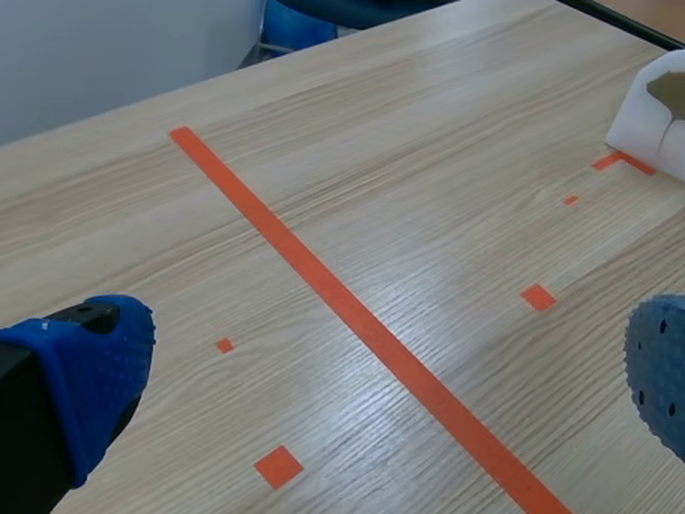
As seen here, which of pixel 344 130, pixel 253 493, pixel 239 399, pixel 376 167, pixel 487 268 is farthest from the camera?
pixel 344 130

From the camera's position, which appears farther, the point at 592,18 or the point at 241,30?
the point at 241,30

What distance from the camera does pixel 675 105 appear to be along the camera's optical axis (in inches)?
19.62

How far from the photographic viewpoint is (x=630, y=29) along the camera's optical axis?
0.746 m

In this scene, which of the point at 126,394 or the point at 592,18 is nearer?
the point at 126,394

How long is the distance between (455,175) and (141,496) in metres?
0.351

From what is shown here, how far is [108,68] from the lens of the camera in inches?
57.10

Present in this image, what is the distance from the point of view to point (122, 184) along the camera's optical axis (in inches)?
19.13

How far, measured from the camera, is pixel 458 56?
663 mm

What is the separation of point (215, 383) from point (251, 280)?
0.087 meters

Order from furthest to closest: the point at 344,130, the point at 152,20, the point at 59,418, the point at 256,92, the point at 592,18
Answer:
the point at 152,20 → the point at 592,18 → the point at 256,92 → the point at 344,130 → the point at 59,418

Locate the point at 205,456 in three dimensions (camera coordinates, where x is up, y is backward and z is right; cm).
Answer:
(-11.1, -32.2, -7.7)

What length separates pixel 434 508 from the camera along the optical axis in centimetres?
30.6

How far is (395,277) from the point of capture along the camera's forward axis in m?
0.424

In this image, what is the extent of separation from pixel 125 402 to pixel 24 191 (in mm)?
432

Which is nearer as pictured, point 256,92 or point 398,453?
point 398,453

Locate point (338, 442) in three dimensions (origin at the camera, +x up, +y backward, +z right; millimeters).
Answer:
(-106, -331, -2)

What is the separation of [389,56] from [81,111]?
1.035 meters

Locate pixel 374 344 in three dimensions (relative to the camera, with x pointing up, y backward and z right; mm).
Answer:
(-57, -381, 21)

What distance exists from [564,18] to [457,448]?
2.003 feet

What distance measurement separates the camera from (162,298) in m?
0.401

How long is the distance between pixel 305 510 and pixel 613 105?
509 mm

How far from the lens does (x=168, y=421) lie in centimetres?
33.6
